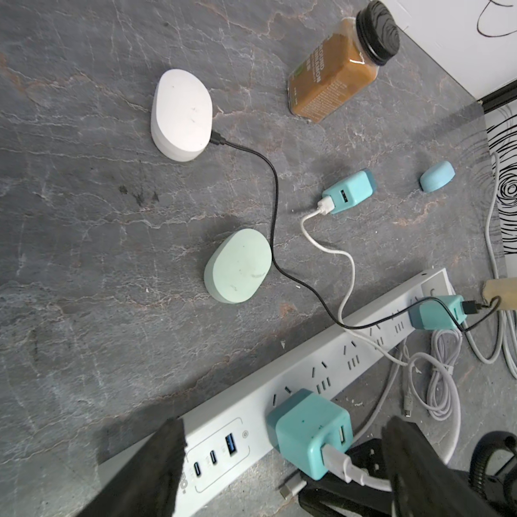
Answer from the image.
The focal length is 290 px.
- How far ahead, along the approach direction, is the mint green headset case @ (x=238, y=266) from the gripper fingers? Tell me briefly.
- 129 mm.
- How far ahead, along the approach direction, is the white headset case @ (x=182, y=113) from the gripper fingers? Tell me briefly.
- 166 mm.
- How far ahead, along the approach direction, is the power strip from the gripper fingers? Tell me briefly.
- 108 mm.
- How far ahead, along the approach direction, is the blue headset case @ (x=438, y=175) from the gripper fingers? Tell me briefly.
- 376 mm.
- how much left or right till im lined up with the power strip
Tell me briefly.
- Roughly 15 mm to the right for the power strip.
- In the wrist view, how should the gripper be shifted to sit in line with the blue headset case @ (x=438, y=175)? Reply in plain English.
- 233 mm to the right and 0 mm up to line up with the blue headset case @ (x=438, y=175).
